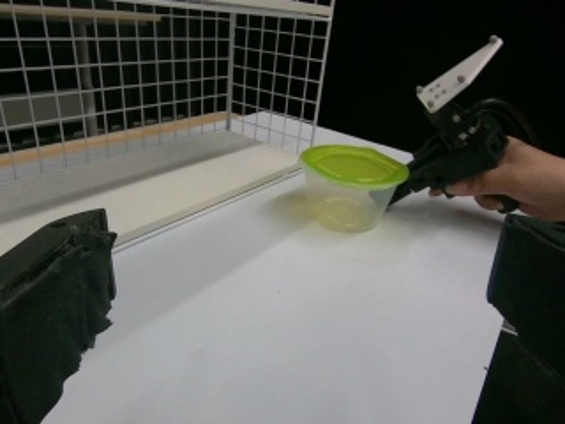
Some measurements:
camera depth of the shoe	not in frame
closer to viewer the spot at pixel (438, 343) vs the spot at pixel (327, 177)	the spot at pixel (438, 343)
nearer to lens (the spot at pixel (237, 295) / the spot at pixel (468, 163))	the spot at pixel (237, 295)
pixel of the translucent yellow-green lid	(354, 163)
